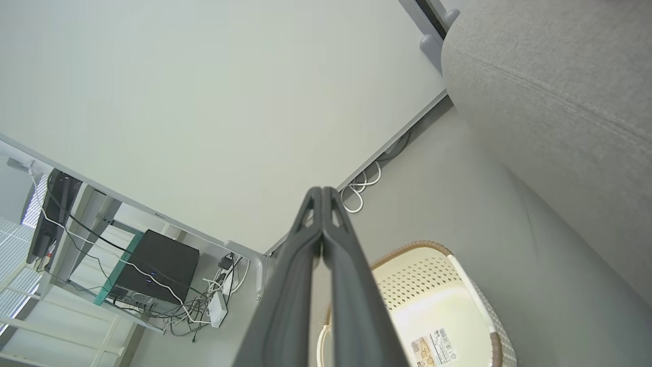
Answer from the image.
distance from camera to point (525, 178)? Answer: ~32.7 cm
Of point (407, 160) and point (588, 232), which lies nearer to the camera? Answer: point (588, 232)
From the camera's point of view, is point (65, 231) or point (386, 137) farther away? Answer: point (65, 231)
